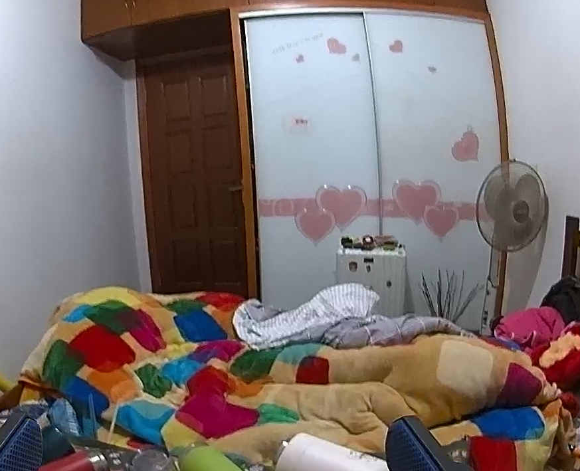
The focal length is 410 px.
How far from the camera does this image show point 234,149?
9.654ft

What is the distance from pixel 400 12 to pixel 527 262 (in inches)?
61.30

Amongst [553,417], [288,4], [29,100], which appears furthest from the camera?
[288,4]

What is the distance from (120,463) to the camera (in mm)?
497

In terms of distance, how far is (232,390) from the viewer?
34.54 inches

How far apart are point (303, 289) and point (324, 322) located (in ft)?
4.17

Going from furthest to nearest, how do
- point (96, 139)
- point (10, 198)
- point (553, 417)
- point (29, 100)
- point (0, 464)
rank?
point (96, 139) > point (29, 100) > point (10, 198) > point (553, 417) > point (0, 464)

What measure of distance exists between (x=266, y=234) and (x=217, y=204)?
29.77 inches

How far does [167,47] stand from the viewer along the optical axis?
2748mm

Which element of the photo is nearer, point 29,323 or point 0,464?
point 0,464

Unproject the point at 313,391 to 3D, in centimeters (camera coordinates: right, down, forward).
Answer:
(5.8, 33.3, 84.5)

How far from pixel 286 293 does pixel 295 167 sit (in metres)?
0.74

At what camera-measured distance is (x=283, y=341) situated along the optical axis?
1080 millimetres

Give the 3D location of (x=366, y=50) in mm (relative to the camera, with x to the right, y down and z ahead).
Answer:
(481, -1083, 2215)

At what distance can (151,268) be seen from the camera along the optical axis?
3122mm

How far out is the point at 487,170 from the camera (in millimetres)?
2220

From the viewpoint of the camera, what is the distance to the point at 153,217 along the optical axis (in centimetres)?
306.8

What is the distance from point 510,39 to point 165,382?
2.41 meters

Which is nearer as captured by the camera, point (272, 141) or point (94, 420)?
point (94, 420)

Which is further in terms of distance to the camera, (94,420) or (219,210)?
(219,210)

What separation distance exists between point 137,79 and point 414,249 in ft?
7.82

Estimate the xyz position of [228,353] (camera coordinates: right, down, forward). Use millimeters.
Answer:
(-158, 309, 1043)

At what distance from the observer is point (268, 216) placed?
2.39m
